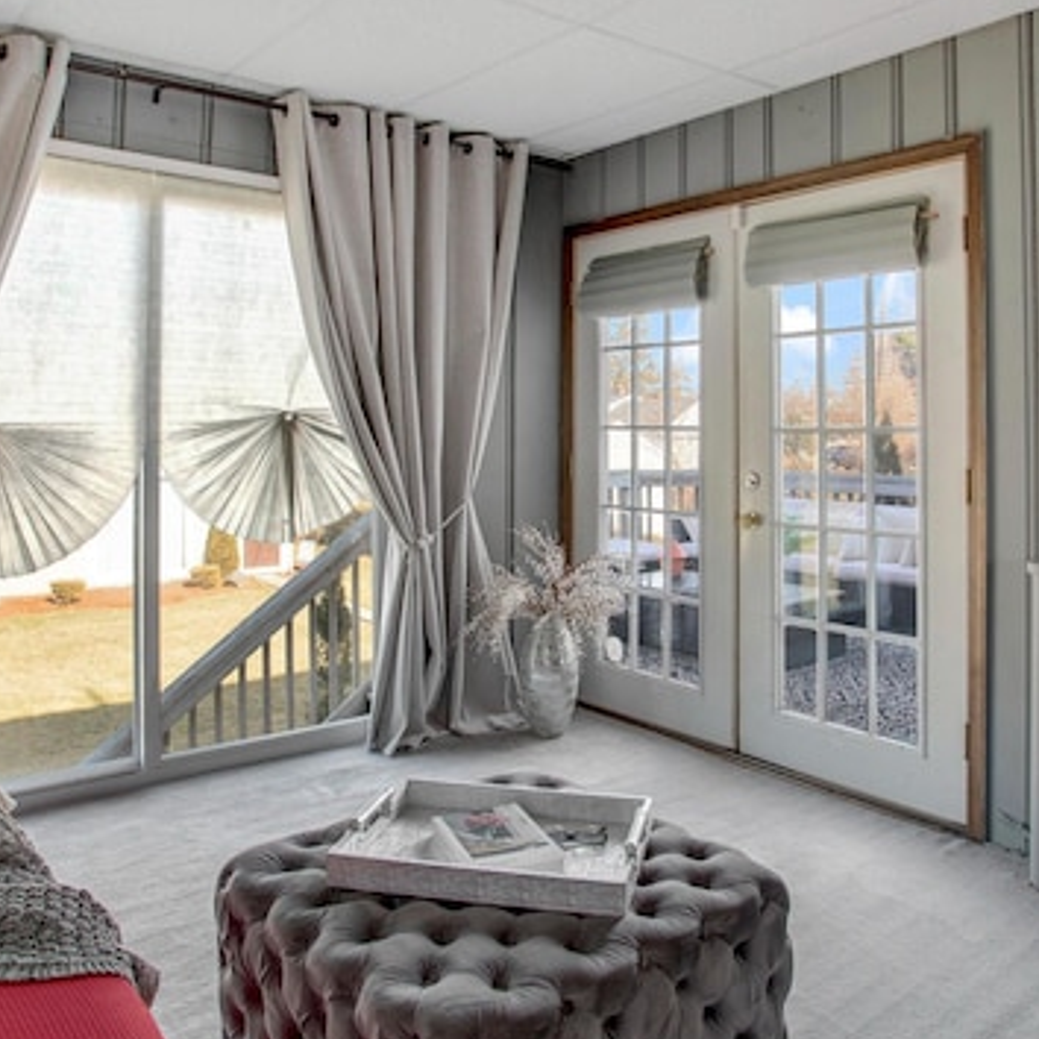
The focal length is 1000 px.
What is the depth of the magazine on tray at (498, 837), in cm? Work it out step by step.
Endpoints: (433, 839), (561, 849)
True span ≈ 21.8 cm
Span in the image = √((561 − 433)² + (849 − 839)²) = 128 px
Depth = focal length × true span ÷ span in the image = 1000 × 21.8 ÷ 128 = 170.3 cm
